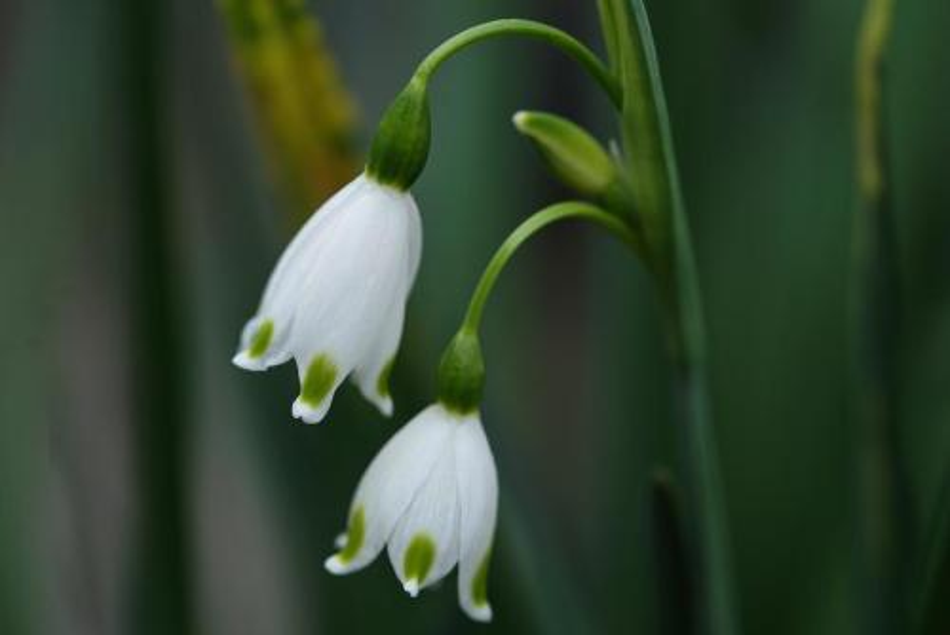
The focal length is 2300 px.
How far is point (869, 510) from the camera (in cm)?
19.8
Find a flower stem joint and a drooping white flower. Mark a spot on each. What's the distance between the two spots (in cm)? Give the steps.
Flower stem joint: pixel (401, 137), depth ≈ 16.0 cm
Drooping white flower: pixel (339, 297), depth ≈ 16.1 cm
Gap across the image ≈ 1.2 cm
Depth gap = 16.1 - 16.0 = 0.1 cm
Total distance = sqrt(gap across the image^2 + depth gap^2) = sqrt(1.2^2 + 0.1^2) = 1.2 cm
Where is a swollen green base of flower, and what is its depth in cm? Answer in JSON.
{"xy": [462, 375], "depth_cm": 16.5}
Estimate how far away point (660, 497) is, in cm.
17.9
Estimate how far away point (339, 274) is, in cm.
16.1
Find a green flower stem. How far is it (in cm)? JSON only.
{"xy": [525, 33], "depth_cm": 15.9}
